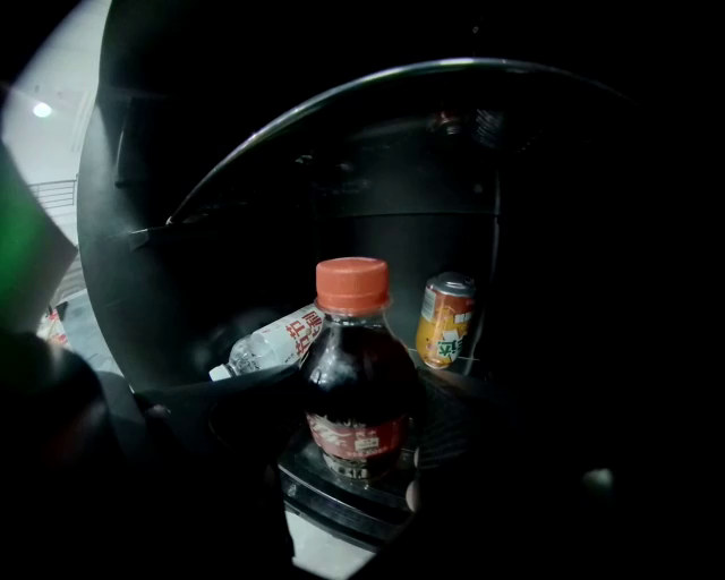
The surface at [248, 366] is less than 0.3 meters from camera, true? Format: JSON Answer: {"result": true}
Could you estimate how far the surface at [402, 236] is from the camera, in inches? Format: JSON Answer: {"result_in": 8.8}
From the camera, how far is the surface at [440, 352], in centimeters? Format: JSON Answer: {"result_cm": 19.6}
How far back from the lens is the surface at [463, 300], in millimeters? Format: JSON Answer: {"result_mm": 172}
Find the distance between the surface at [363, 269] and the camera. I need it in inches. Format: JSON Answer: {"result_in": 2.5}
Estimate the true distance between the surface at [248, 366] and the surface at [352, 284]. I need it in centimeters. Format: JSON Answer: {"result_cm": 18.7}
